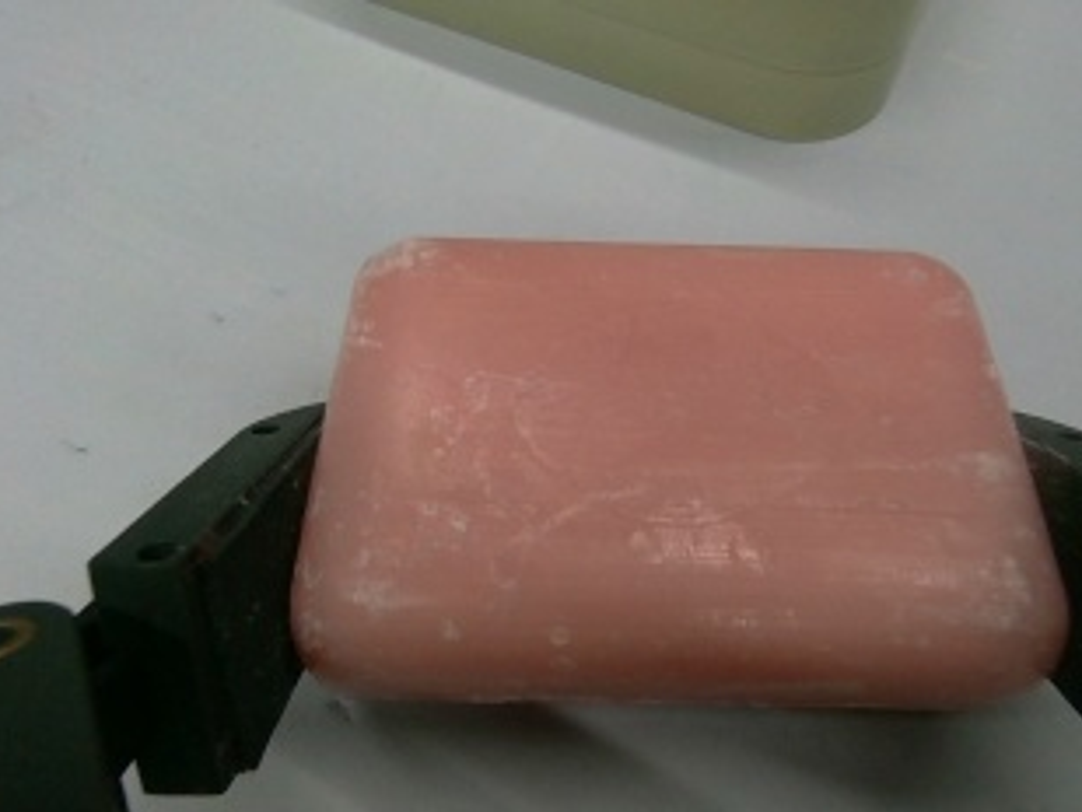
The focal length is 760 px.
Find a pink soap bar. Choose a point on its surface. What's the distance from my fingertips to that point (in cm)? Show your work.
Where the fingertips would meet: pixel (650, 463), depth ≈ 11.2 cm
Pink soap bar: pixel (677, 491), depth ≈ 6.9 cm
Ahead = object depth − fingertip depth = 6.9 − 11.2 = -4.3 cm
Right of the fingertips ≈ -0.1 cm
Down from the fingertips ≈ 0.0 cm
Distance = √(ahead² + right² + down²) = √((-4.3)² + (-0.1)² + 0.0²) = 4.3 cm
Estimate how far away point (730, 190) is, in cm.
13.6
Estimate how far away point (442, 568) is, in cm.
6.5
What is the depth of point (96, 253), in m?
0.13
